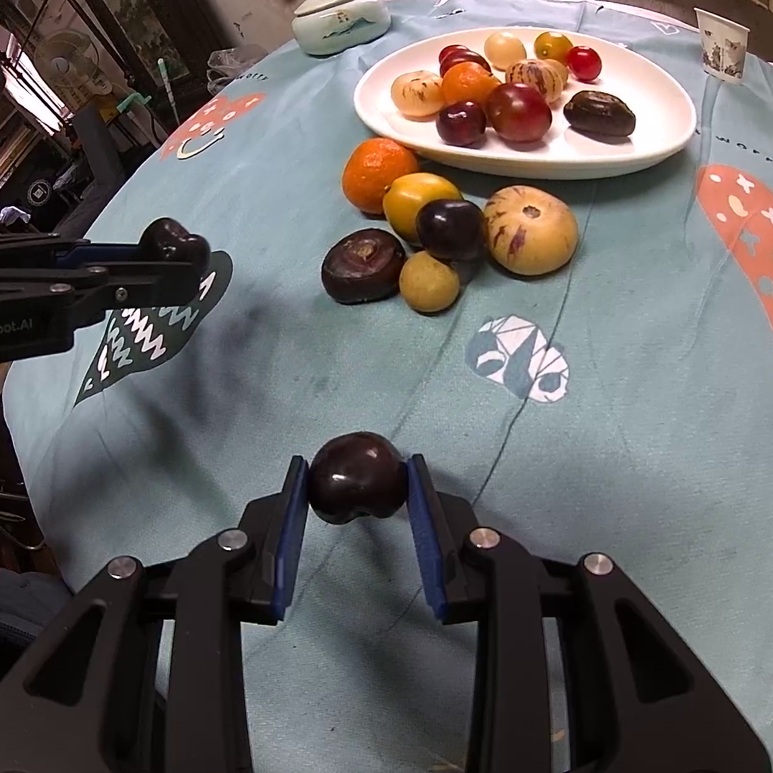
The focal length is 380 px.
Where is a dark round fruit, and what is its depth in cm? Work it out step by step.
Pixel: (356, 473)
Edge pixels: (350, 433), (362, 515)
Span in pixels = √((362 − 350)² + (515 − 433)²) = 83 px
Real span ≈ 2.6 cm
Depth = focal length × real span ÷ span in pixels = 380 × 2.6 ÷ 83 = 11.9 cm
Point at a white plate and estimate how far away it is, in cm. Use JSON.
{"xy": [577, 161], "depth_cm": 13.9}
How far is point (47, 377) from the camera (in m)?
0.277
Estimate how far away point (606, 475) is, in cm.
12.0
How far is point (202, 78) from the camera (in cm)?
112.0
